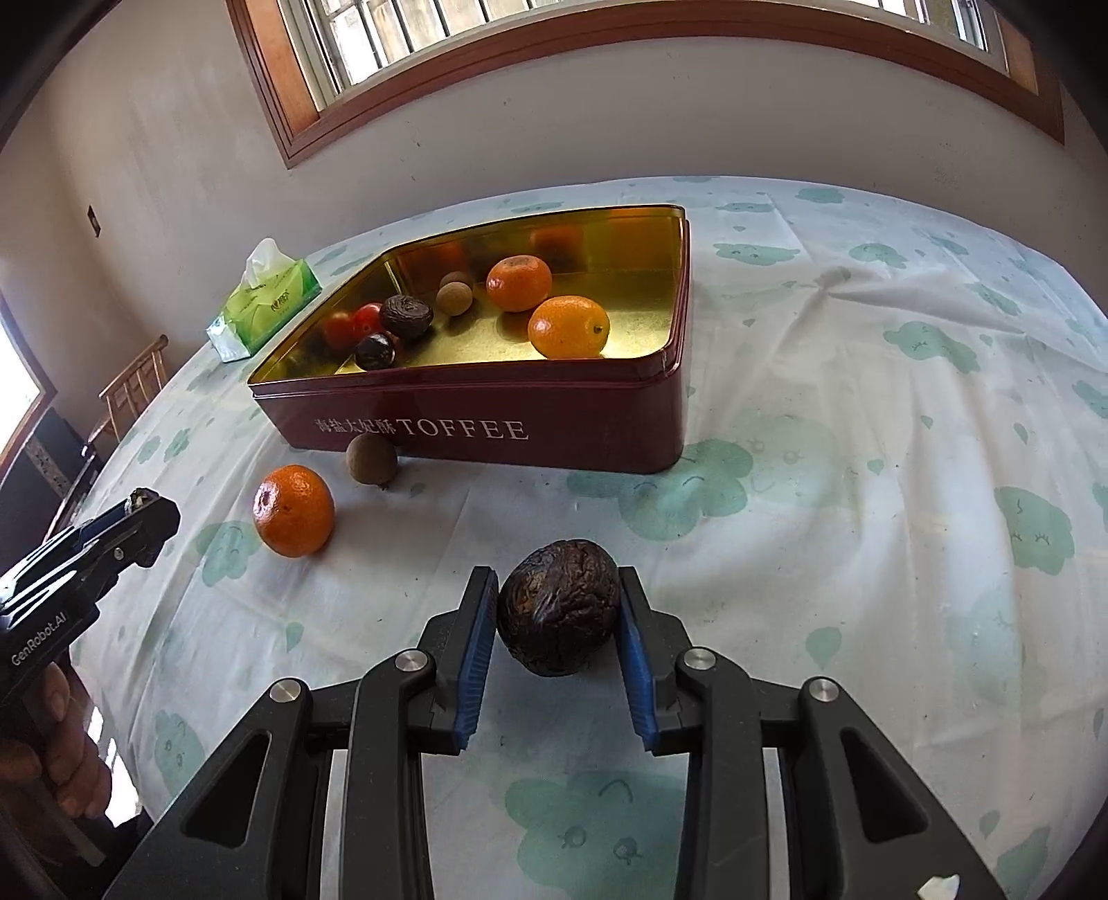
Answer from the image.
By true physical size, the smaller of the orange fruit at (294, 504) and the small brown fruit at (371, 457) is the small brown fruit.
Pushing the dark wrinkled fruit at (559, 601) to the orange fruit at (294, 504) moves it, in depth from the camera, farther
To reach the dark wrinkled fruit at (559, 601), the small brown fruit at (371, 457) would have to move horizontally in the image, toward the right.
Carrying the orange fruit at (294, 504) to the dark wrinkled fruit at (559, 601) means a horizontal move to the right in the frame.
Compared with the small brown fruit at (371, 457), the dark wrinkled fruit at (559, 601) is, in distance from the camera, closer.
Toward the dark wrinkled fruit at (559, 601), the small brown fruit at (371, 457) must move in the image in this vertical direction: down.
